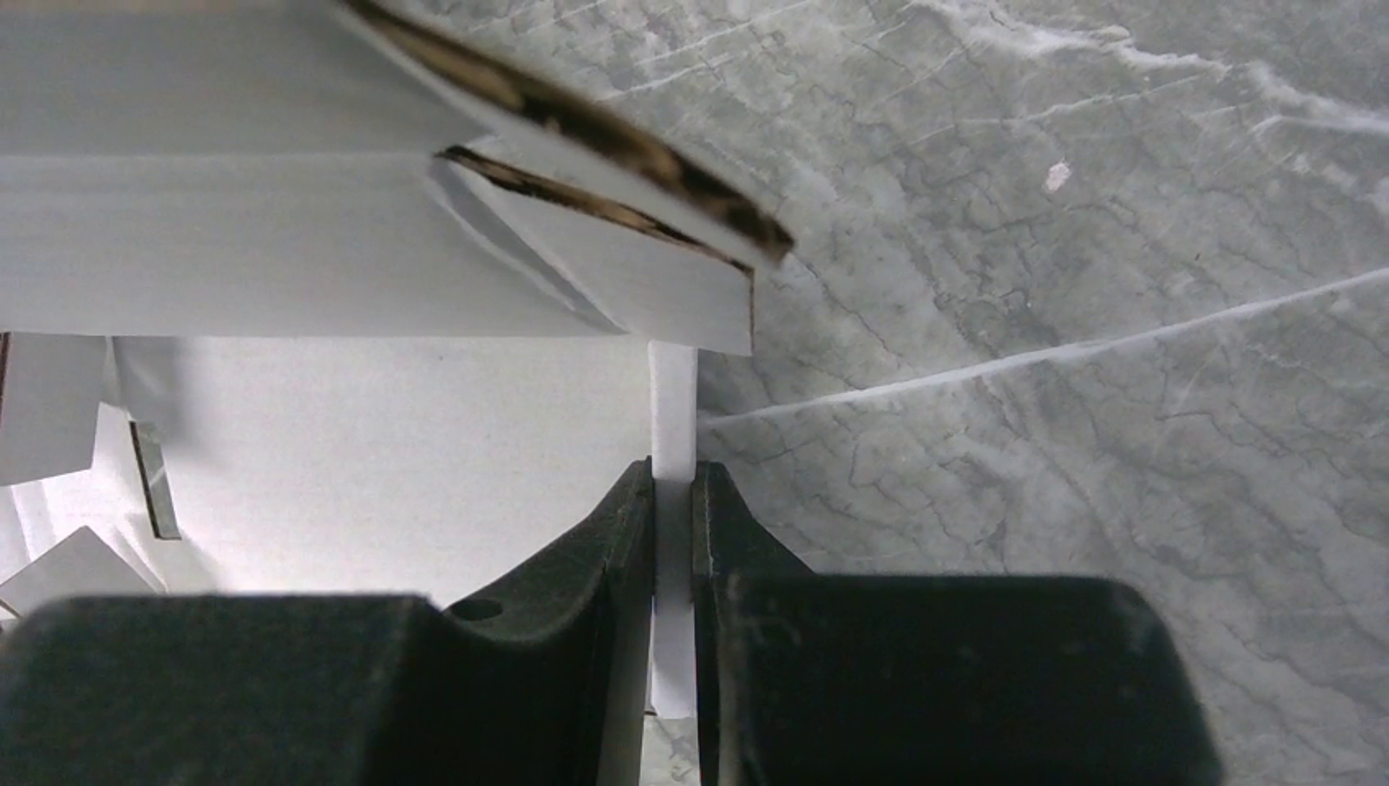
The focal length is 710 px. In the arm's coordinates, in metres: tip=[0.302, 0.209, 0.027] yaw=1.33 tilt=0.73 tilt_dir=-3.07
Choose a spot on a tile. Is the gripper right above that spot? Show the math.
Tile: at (1165, 462)
Where the gripper would land: (679, 478)
Error right in the image: about 0.096 m
Error up in the image: about 0.006 m
Image right, in the arm's axes = (cos(yaw), sin(yaw)) = (cos(1.33), sin(1.33)) = (0.238, 0.971)
Image up, in the arm's axes = (-sin(yaw), cos(yaw)) = (-0.971, 0.238)
Move = error right * image right + error up * image up = 0.096 * (0.238, 0.971) + 0.006 * (-0.971, 0.238) = (0.017, 0.095) m
New position = tip + move = (0.302, 0.209) + (0.017, 0.095) = (0.319, 0.304) m
Distance to move = sqrt(0.017^2 + 0.095^2) = 0.097 m
Lined up (within 0.02 m)? 0.097 >= 0.02, so no
